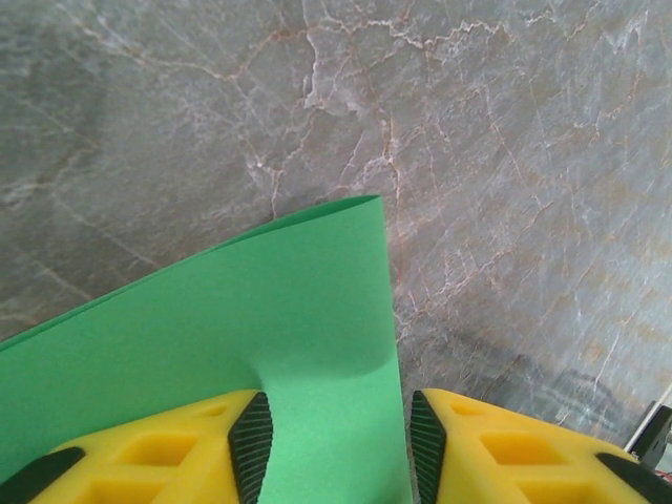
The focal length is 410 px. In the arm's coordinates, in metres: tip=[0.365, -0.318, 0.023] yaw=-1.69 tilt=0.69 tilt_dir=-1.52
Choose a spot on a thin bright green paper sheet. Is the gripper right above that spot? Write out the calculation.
Thin bright green paper sheet: at (280, 310)
Where the gripper would land: (313, 386)
Error right in the picture ≈ -0.008 m
Error up in the picture ≈ 0.023 m
Picture right, in the arm's axes = (cos(yaw), sin(yaw)) = (cos(-1.69), sin(-1.69)) = (-0.119, -0.993)
Picture up, in the arm's axes = (-sin(yaw), cos(yaw)) = (0.993, -0.119)
Move = error right × picture right + error up × picture up = -0.008 × (-0.119, -0.993) + 0.023 × (0.993, -0.119) = (0.024, 0.005) m
Goal = tip + move = (0.365, -0.318) + (0.024, 0.005) = (0.389, -0.313) m
Length of the move = √(0.024² + 0.005²) = 0.025 m
Lined up (within 0.02 m)? 0.025 ≥ 0.02, so no
